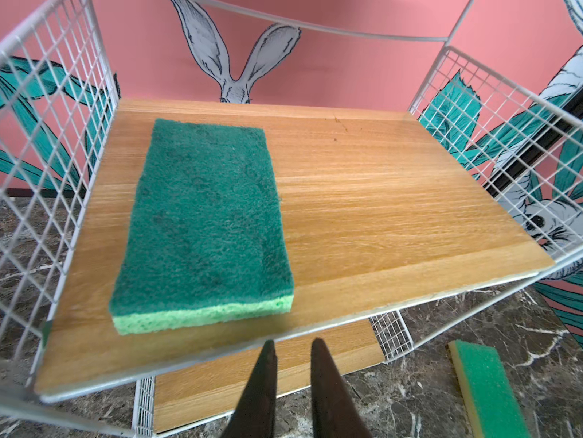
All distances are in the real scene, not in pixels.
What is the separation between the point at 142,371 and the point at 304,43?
39.4cm

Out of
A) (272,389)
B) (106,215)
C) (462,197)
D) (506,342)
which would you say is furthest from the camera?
(506,342)

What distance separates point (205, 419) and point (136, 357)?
9.52 inches

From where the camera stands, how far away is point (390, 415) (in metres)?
0.32

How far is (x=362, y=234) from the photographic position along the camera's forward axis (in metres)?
0.16

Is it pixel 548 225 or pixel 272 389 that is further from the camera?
pixel 548 225

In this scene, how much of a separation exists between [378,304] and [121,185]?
6.16 inches

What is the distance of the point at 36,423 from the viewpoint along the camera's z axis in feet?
0.83

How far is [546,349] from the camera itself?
0.43 m

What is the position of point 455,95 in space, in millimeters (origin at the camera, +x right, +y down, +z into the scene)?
(305, -215, 450)

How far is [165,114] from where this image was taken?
0.19 metres

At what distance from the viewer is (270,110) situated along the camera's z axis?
22.6cm

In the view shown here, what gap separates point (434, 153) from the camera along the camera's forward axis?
0.24 metres

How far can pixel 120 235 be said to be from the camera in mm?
124

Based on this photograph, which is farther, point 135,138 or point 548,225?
point 548,225

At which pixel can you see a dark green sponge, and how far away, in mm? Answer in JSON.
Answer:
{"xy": [206, 216], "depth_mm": 116}

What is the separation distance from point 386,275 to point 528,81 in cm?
57.7

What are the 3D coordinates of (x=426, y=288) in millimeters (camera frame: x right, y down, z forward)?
(77, 37, 142)
